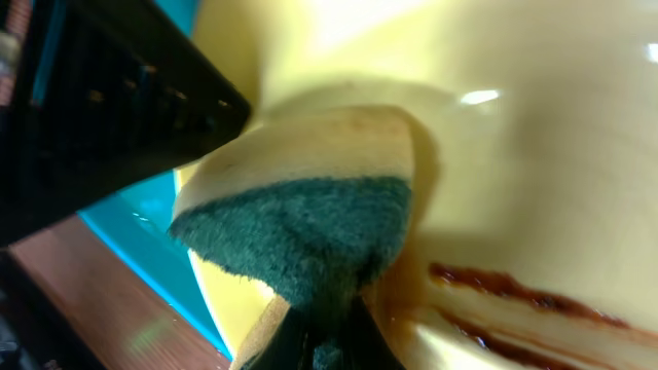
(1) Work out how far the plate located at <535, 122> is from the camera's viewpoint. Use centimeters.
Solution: Around 7.0 centimeters.
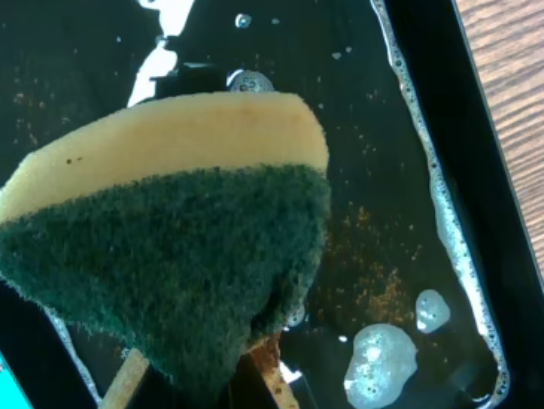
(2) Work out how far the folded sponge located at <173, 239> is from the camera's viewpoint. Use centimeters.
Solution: Around 6.6 centimeters.
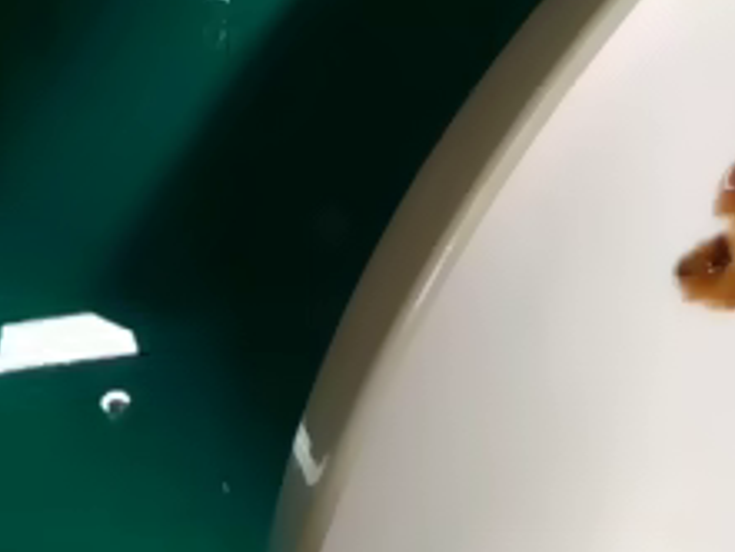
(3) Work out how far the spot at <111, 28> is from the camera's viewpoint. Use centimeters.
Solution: Around 9.8 centimeters.
